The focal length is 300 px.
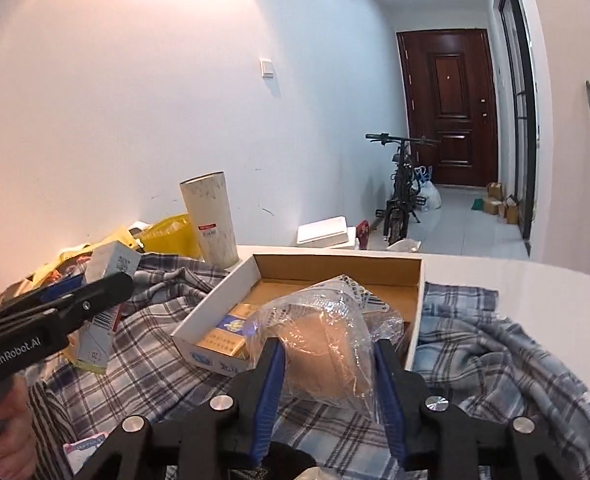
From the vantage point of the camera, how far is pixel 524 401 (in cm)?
15.7

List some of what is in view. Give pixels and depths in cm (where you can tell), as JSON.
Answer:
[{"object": "bagged bun", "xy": [325, 353], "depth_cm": 11.1}, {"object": "cardboard tray", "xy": [416, 314]}]

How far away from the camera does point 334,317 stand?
0.391ft

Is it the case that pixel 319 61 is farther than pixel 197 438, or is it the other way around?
pixel 319 61

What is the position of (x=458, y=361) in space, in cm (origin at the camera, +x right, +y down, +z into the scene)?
(14.2, 10.4, 21.9)

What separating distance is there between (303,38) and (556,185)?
153.5 centimetres

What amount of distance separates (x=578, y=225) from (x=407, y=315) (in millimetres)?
1313

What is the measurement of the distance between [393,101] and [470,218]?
157.4 centimetres

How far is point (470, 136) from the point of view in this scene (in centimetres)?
323.6

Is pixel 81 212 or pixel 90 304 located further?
pixel 81 212

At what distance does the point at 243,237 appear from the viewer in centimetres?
125.3

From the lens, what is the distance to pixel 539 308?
0.272m

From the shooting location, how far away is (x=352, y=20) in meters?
2.023

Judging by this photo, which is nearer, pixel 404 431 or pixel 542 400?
pixel 404 431

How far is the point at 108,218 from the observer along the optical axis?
0.751 m

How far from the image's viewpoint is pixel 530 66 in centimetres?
140.0

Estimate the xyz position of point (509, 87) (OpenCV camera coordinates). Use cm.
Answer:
(205.3, -160.4, 214.3)

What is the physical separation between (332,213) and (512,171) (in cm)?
210.4
